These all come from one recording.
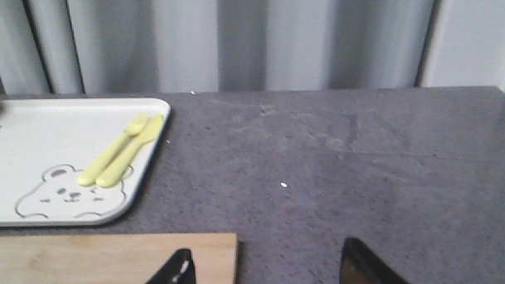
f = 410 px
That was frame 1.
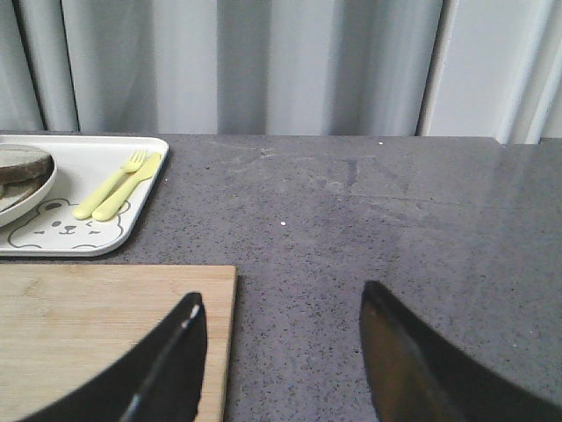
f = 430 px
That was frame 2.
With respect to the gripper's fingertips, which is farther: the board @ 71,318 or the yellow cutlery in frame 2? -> the yellow cutlery
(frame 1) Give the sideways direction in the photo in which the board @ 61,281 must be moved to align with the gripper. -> right
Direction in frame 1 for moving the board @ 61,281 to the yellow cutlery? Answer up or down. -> up
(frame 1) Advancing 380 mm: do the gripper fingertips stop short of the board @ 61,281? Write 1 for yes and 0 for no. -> 0
